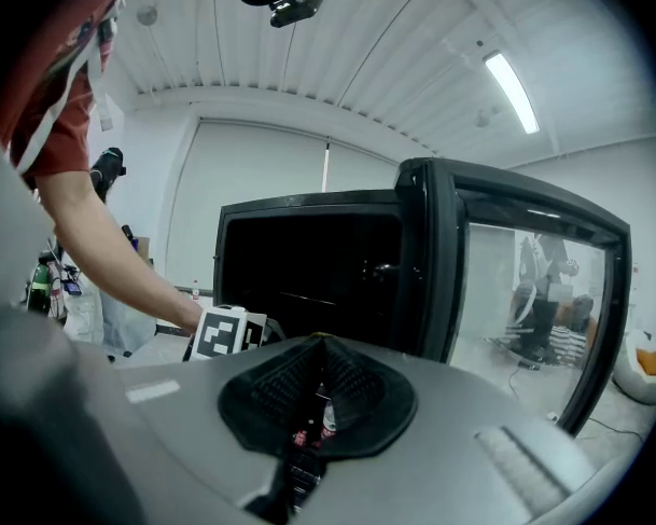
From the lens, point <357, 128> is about 67 inches away.
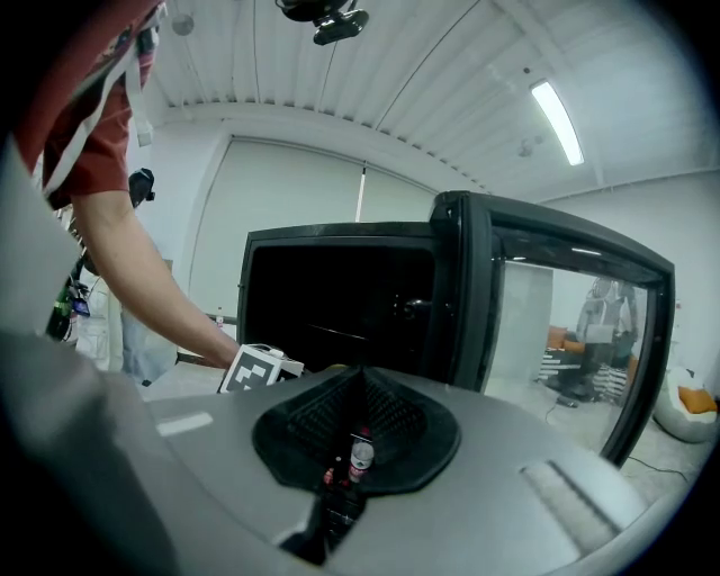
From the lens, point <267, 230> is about 11 inches away.
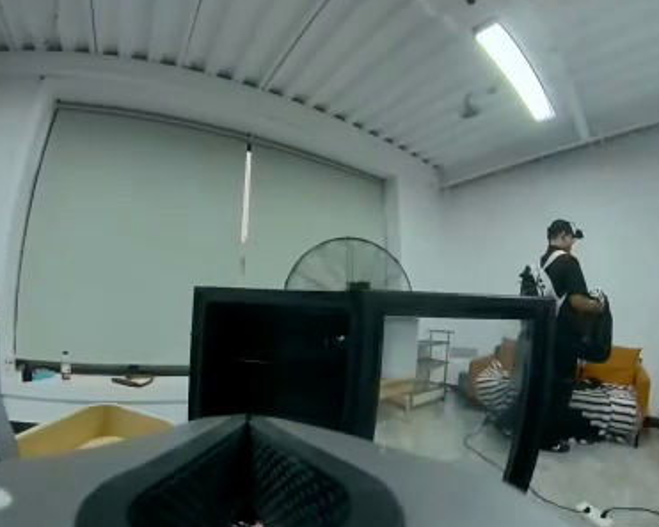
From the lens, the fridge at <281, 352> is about 23 inches away.
